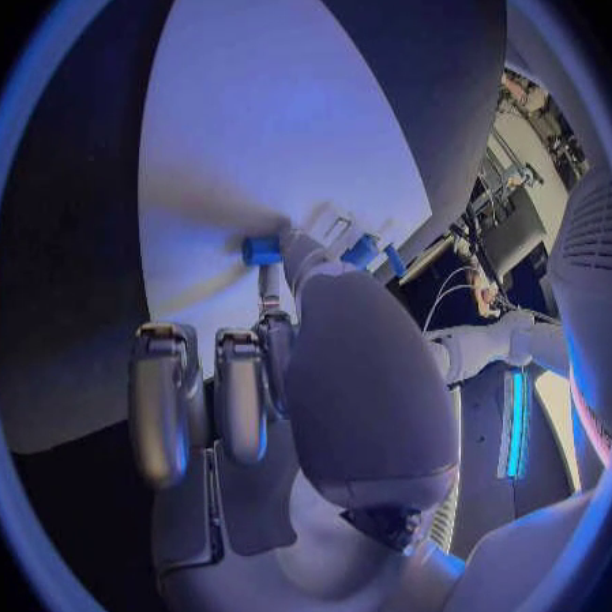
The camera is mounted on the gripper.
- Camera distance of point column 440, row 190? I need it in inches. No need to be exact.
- 9 inches
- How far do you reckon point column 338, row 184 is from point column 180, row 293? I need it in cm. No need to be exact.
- 12 centimeters
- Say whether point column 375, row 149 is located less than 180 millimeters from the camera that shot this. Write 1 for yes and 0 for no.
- 1
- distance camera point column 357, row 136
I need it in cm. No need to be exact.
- 9 centimeters
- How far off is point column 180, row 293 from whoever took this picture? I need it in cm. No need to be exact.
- 10 centimeters
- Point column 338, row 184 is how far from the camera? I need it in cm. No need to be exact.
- 11 centimeters
